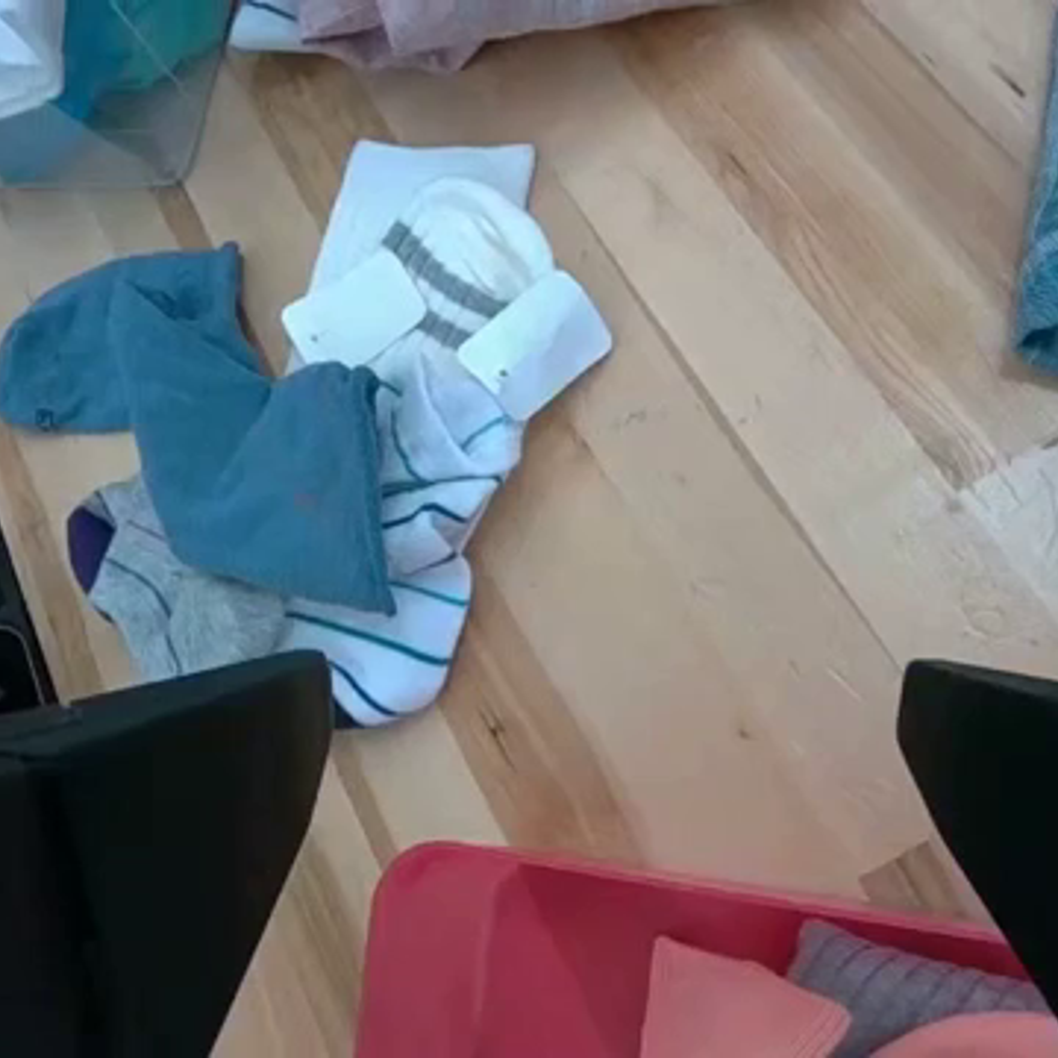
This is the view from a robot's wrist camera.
Please estimate the real-world length of the paper tag @ (362,310), taking its longest visible dimension. Measure in millimeters.
Answer:
about 50 millimetres
Distance of the sock @ (198,621) relative to the paper tag @ (362,310) (millimeters)?
Answer:
about 131 millimetres
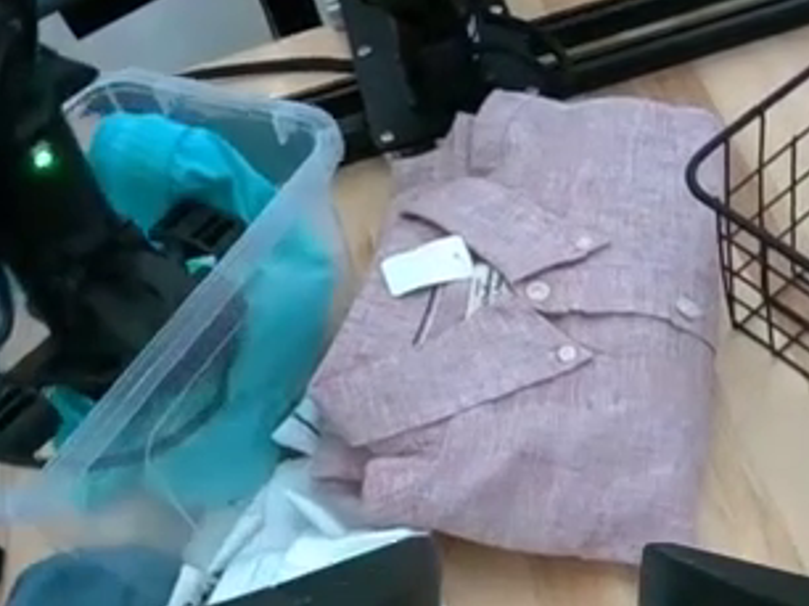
Distance of the dusty pink shirt @ (516,414) relative to the paper tag @ (434,265) (millimeters)?
Answer:
about 115 millimetres
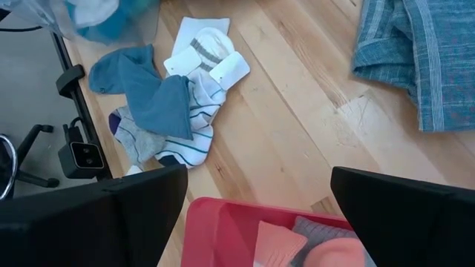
Distance of the paper tag @ (231,70) relative to the sock @ (279,244) (millimeters)?
Answer:
about 213 millimetres
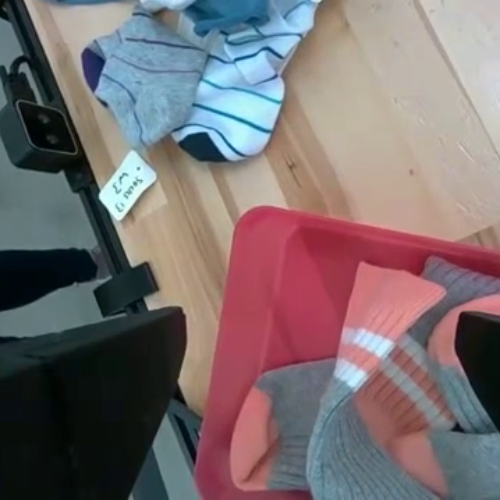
Distance of the sock @ (148,81) relative to the paper tag @ (133,178) (millimeters)?
Answer:
about 77 millimetres
